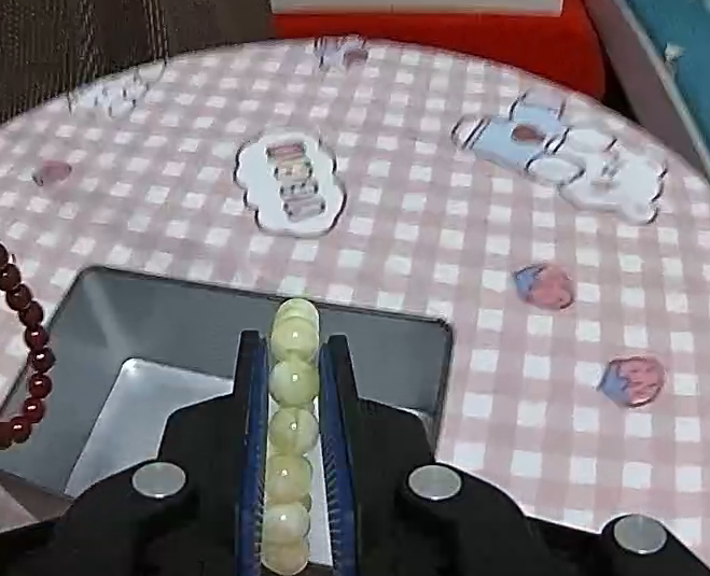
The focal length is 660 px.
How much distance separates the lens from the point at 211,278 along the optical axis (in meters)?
0.332

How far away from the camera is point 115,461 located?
261 mm

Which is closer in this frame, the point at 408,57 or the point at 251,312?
the point at 251,312

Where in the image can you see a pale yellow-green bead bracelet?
[293, 435]

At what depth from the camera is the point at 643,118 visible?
1.084 m

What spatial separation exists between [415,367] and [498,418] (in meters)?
0.053

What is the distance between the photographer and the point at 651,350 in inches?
11.61

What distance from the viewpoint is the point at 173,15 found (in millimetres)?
802

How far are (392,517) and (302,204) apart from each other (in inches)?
11.57

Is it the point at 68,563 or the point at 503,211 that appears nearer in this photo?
the point at 68,563

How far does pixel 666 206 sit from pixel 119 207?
1.044 feet

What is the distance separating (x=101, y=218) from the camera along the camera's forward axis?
1.186 ft

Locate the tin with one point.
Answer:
(177, 293)

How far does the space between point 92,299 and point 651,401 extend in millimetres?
244

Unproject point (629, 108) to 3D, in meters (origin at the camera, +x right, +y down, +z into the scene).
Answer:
(0.557, -0.339, 1.223)

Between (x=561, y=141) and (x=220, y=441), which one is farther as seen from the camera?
(x=561, y=141)

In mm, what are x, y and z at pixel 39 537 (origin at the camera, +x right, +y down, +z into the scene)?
(-39, 33, 74)

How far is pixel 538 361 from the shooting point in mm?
296

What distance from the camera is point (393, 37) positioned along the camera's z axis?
48.98 inches
